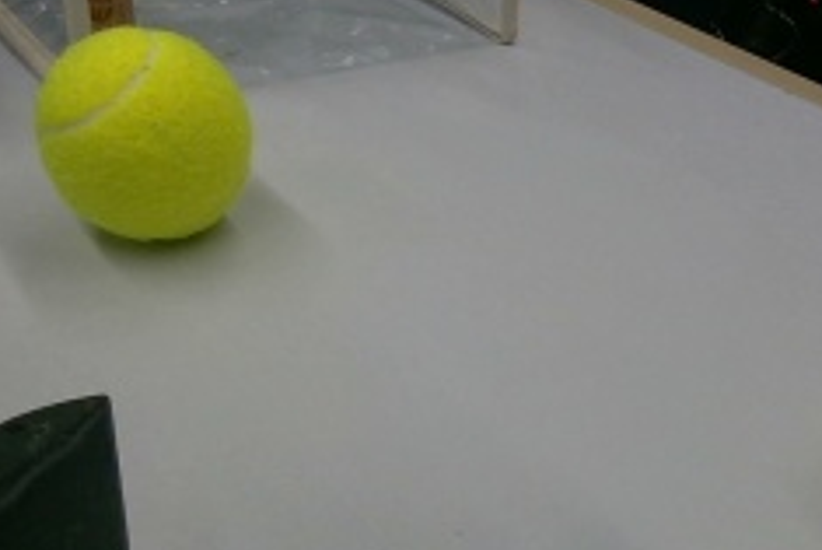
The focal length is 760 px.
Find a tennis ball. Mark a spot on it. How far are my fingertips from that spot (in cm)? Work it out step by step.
Where the fingertips would meet: at (485, 422), depth: about 11.2 cm
Tennis ball: at (141, 106), depth: about 21.8 cm
Forward = object depth - fingertip depth = 21.8 - 11.2 = 10.6 cm
Right of the fingertips: about -9.0 cm
Down from the fingertips: about -8.4 cm
Total distance = sqrt(forward^2 + right^2 + down^2) = sqrt(10.6^2 + (-9.0)^2 + (-8.4)^2) = 16.2 cm
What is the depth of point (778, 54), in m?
1.841
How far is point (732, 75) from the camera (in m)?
0.449
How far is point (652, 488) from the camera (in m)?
0.212
